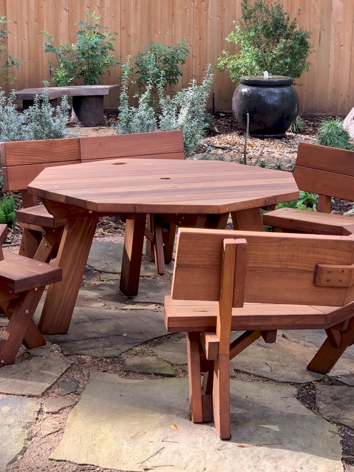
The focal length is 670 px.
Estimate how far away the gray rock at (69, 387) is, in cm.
280.3
